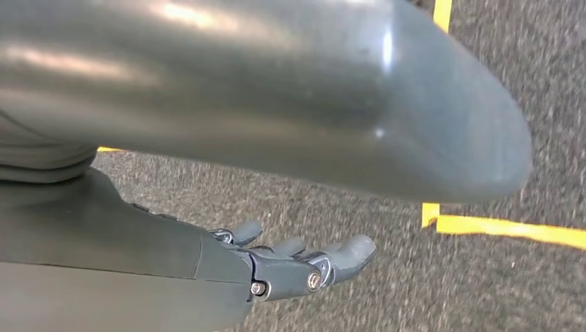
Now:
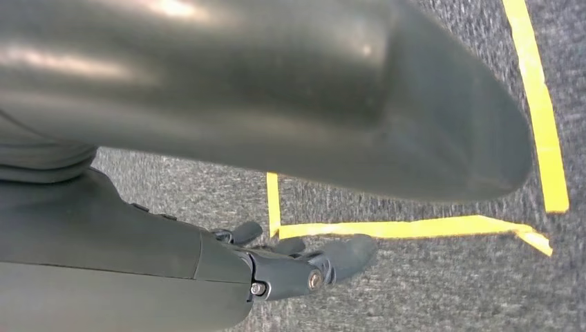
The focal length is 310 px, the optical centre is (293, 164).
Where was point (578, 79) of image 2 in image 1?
out of view
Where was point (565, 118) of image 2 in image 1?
out of view
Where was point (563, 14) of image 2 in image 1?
out of view
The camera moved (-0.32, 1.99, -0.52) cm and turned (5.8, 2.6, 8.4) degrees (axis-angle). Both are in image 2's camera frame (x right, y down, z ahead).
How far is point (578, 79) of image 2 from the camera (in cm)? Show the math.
Same point in image 1: out of view, so can't triangulate
Depth: about 43.3 cm
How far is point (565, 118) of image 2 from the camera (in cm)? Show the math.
Same point in image 1: out of view, so can't triangulate
Depth: about 43.6 cm
